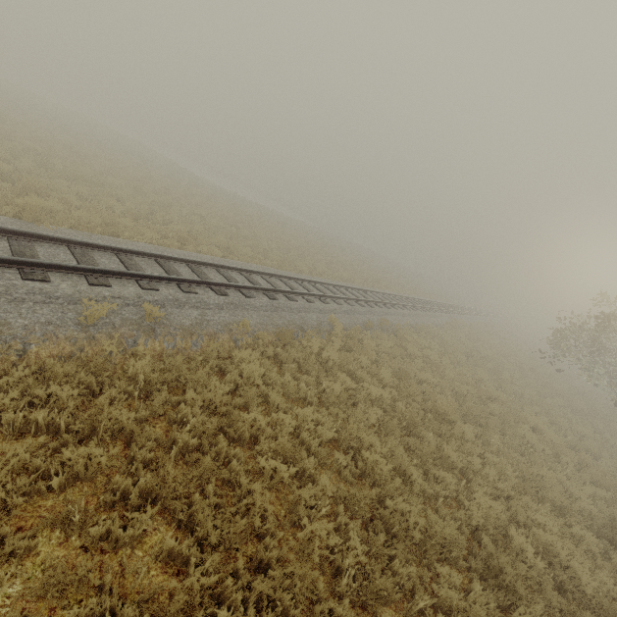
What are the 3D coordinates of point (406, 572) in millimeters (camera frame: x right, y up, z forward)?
(1410, -3790, 4499)

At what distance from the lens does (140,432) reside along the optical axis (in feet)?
15.0

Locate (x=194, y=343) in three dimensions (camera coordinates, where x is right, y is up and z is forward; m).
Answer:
(-2.64, -0.82, 7.28)

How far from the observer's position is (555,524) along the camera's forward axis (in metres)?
6.62

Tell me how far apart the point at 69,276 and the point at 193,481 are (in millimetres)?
5301

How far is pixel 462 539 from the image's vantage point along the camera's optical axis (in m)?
5.55

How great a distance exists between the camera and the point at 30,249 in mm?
6896

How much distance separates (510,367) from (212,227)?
20966mm

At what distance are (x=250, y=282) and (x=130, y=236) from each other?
178 inches

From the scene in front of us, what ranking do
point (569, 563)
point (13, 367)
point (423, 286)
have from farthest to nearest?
point (423, 286)
point (569, 563)
point (13, 367)

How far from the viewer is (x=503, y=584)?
491 centimetres

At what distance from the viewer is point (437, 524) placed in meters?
5.36

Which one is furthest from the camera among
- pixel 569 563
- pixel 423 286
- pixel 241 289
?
pixel 423 286

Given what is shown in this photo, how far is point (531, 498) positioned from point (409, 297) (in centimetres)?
1862

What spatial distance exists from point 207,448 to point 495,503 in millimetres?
6060

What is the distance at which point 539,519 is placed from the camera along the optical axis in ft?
22.1

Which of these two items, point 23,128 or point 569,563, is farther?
point 23,128

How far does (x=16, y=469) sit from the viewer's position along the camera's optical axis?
3636 mm

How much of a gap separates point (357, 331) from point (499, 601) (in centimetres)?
837

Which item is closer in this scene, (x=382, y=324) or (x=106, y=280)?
(x=106, y=280)

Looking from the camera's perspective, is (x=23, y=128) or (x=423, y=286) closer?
(x=23, y=128)

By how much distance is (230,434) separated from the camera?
18.1 feet
